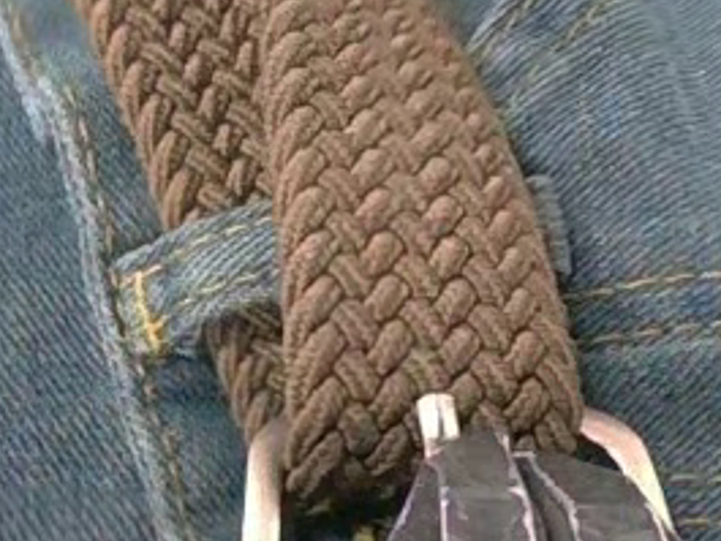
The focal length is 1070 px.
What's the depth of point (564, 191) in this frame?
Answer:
0.130 m
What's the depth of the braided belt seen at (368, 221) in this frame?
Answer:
0.110 m
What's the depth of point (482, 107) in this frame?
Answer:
0.124 m
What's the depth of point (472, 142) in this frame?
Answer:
0.120 m
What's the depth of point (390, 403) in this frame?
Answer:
0.099 m
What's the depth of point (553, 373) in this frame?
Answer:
0.103 m
